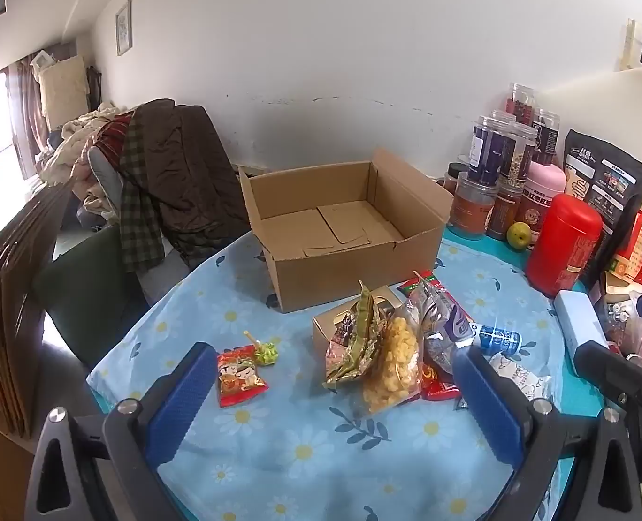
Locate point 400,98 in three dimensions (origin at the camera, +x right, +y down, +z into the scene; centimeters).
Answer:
(19.6, -40.9, 62.3)

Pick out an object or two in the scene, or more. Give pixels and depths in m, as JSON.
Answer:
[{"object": "flowered blue tablecloth", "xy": [286, 451], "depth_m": 0.224}, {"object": "clothes-draped chair", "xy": [164, 179], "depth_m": 0.740}, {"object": "small red packet", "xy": [240, 378], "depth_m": 0.262}, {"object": "green lollipop", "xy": [265, 352], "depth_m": 0.292}, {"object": "gold wrapper", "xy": [357, 343], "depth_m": 0.241}]

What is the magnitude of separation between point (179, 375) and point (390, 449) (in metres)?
0.226

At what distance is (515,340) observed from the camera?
0.275 meters

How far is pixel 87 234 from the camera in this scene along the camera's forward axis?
1.128 meters

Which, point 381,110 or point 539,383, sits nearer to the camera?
point 539,383

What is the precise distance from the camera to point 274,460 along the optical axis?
21.6cm

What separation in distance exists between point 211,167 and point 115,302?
1.993ft

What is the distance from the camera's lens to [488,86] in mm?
477

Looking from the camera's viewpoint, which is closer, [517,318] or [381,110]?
[517,318]

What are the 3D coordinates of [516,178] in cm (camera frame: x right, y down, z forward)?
(35.5, -15.0, 42.3)

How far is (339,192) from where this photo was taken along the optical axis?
1.804 feet

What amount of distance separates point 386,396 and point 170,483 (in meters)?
0.224

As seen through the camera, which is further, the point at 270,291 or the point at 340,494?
the point at 270,291

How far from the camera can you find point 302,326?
0.347m

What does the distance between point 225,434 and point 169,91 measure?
60.86 inches

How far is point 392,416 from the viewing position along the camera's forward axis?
250 millimetres

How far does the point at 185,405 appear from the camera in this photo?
7.9cm
